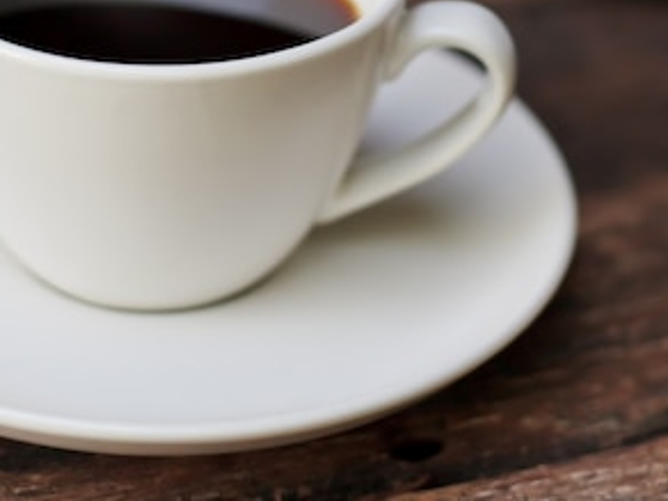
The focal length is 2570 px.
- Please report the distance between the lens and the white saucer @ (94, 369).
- 43.5 centimeters
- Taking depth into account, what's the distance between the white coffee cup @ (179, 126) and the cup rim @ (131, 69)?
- 1.4 centimeters
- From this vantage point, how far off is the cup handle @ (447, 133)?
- 46.6 centimeters
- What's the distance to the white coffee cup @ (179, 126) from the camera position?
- 42.7 centimeters
